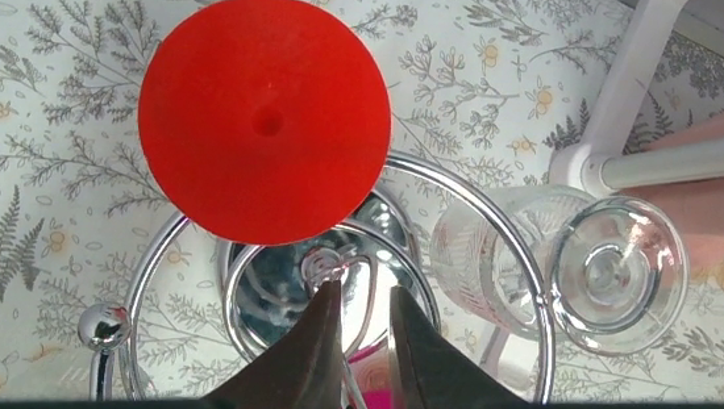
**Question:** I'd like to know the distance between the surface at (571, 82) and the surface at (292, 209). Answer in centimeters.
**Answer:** Just about 37.2 centimeters.

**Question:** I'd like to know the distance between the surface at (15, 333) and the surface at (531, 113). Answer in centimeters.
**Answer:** Just about 41.2 centimeters.

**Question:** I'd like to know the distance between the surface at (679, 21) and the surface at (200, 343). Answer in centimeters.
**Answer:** Just about 48.3 centimeters.

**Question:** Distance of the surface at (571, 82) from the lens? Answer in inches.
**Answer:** 18.4 inches or so.

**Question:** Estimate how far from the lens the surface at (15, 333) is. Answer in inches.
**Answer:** 15.0 inches from the camera.

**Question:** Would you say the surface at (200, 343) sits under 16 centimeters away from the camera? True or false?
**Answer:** False.

